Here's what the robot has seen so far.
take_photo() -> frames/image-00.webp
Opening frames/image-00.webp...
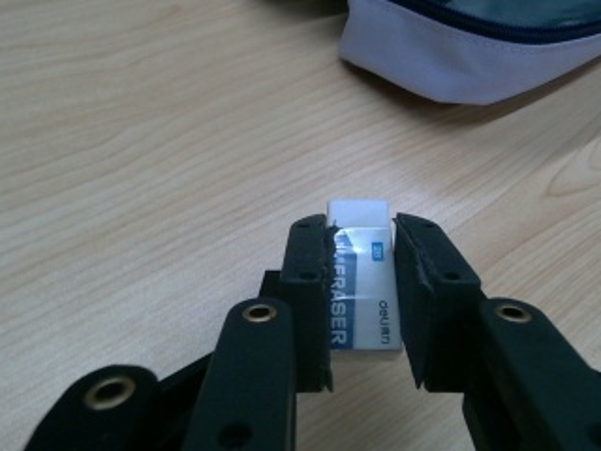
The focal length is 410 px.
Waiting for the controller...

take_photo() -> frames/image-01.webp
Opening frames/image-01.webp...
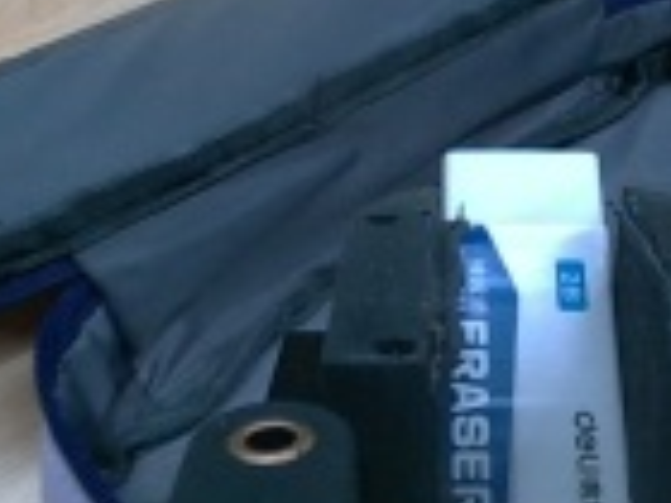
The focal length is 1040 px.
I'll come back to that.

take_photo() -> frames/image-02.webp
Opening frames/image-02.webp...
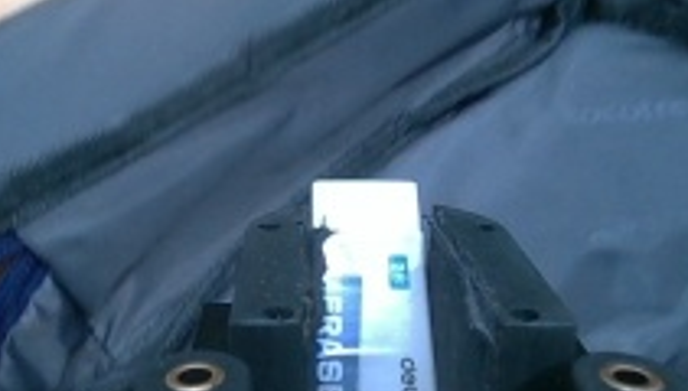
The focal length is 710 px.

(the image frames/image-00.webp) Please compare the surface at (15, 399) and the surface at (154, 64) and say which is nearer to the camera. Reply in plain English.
Closer: the surface at (15, 399)
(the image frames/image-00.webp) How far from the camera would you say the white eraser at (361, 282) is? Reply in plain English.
Somewhere near 103 mm.
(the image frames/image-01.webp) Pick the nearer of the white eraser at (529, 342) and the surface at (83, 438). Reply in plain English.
Should be the white eraser at (529, 342).
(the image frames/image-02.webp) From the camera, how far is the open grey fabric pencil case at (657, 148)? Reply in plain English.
Somewhere near 192 mm.
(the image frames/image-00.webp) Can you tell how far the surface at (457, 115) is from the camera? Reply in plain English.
I'd say 199 mm.
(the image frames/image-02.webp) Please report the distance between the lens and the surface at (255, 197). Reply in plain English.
The surface at (255, 197) sits about 177 mm away.
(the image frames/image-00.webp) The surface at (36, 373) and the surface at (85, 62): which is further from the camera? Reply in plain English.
The surface at (85, 62) sits farther back.
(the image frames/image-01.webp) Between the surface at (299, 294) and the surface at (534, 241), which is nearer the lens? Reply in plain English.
The nearer one is the surface at (534, 241).
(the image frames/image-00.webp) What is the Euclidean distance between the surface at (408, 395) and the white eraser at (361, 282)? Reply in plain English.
They're about 45 mm apart.
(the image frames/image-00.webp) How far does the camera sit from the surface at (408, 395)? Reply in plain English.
That's 122 mm.
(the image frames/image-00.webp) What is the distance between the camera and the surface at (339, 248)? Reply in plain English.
That's 112 mm.
